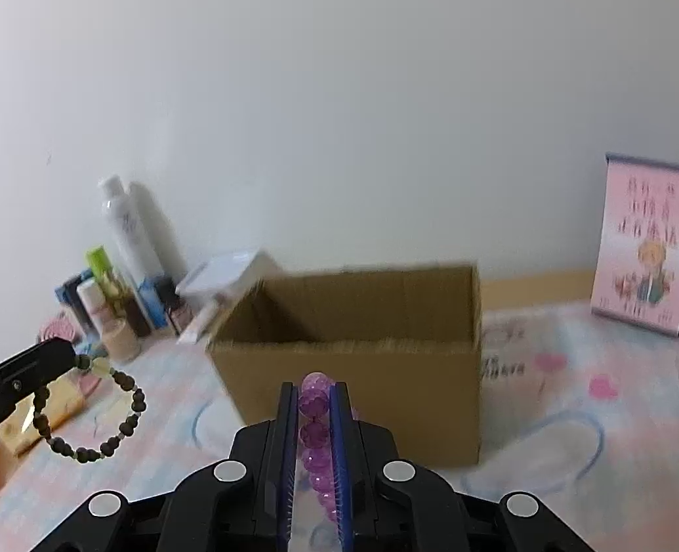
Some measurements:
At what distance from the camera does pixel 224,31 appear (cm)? approximately 41.2 centimetres
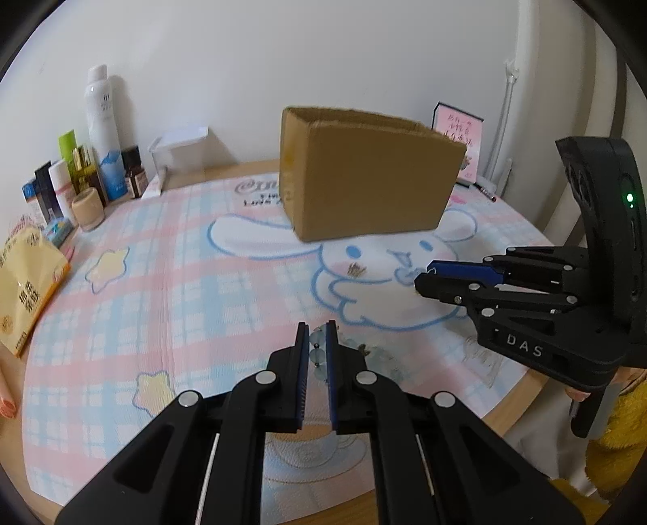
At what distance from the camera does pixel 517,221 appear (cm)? approximately 36.3 centimetres
